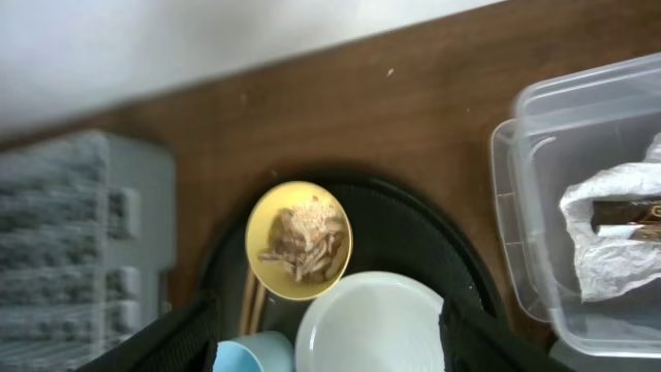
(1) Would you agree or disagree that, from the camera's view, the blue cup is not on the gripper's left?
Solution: disagree
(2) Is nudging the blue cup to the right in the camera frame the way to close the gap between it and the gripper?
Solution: yes
